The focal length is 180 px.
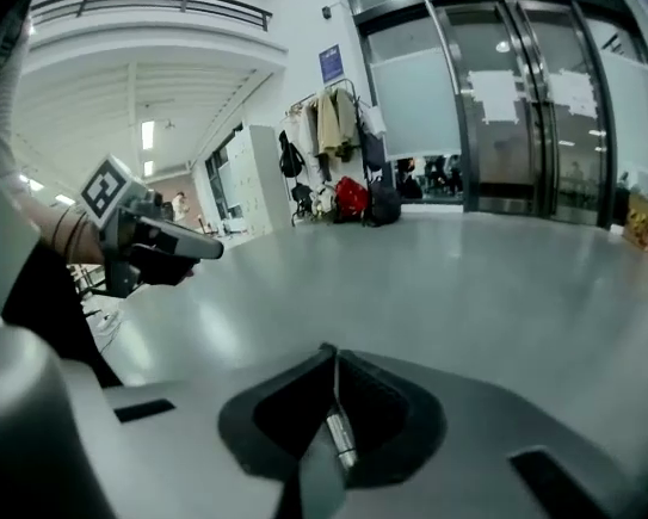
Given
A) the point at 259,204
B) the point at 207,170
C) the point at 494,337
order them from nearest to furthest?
the point at 494,337
the point at 259,204
the point at 207,170

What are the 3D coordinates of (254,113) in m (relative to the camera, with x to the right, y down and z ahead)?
(-1.288, -2.647, 2.665)

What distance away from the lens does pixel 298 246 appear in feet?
4.762

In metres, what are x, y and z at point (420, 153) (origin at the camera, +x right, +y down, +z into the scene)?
(1.107, -1.236, 1.748)

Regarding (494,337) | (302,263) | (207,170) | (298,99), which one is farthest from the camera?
(207,170)

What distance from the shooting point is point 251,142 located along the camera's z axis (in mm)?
2302

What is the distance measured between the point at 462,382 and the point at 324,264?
828mm

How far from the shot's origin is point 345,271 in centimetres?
89.2

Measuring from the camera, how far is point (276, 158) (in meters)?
2.610

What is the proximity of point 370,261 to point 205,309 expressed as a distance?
86.6 centimetres

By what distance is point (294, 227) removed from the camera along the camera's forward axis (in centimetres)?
233.8

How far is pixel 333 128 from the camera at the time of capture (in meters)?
1.450

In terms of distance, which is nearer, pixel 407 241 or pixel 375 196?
pixel 407 241

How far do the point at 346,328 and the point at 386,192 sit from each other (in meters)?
1.417

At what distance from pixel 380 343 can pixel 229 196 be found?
603.7 cm

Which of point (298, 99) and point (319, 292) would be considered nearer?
point (319, 292)

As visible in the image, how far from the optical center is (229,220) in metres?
5.500

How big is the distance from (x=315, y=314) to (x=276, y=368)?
234 mm

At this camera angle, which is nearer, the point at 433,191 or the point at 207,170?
the point at 433,191

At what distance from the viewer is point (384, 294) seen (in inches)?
25.89

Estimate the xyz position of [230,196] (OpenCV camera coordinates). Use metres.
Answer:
(-2.881, -1.944, 5.089)

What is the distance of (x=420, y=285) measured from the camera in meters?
0.657

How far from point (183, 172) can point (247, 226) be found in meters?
5.415
